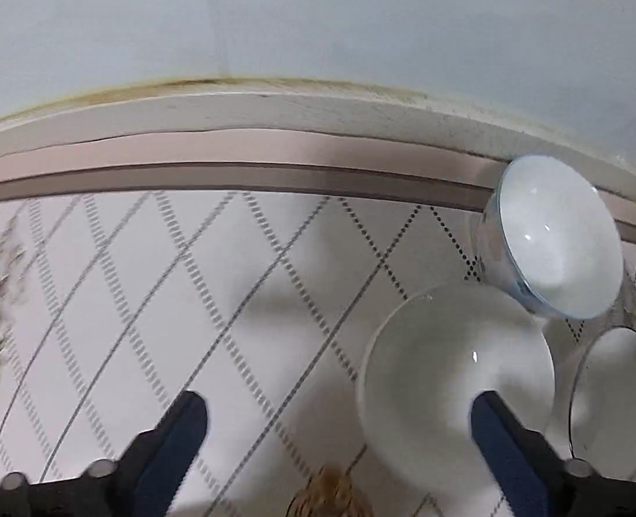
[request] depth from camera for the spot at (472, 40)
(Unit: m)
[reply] 0.203
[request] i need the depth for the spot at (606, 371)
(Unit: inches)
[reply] 8.8
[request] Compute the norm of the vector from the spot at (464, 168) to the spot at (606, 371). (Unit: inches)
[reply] 8.7
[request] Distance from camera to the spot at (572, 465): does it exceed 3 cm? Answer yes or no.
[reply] Yes.
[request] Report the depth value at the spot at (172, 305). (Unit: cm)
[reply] 23.3
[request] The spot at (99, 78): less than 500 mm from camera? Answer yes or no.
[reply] Yes.
